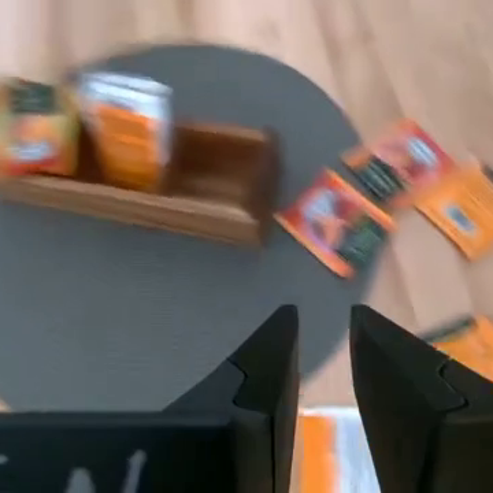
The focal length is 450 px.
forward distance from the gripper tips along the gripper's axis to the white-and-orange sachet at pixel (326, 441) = 14 cm
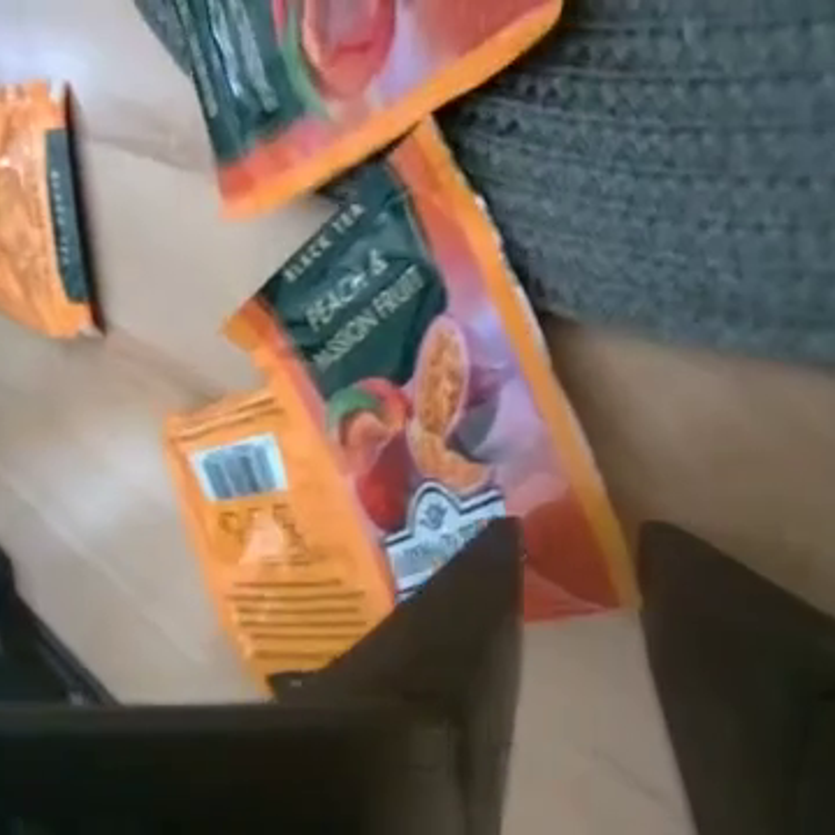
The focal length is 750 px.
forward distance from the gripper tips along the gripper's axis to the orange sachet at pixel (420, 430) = 2 cm
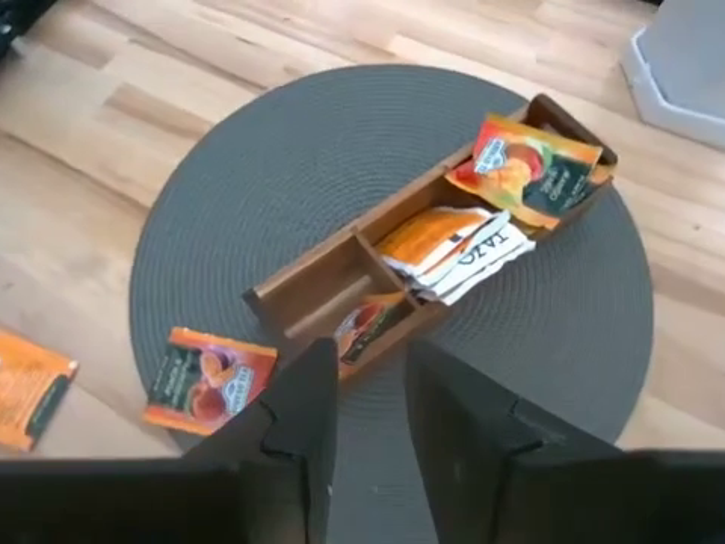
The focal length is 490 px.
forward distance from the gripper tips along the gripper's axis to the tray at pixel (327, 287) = 21 cm
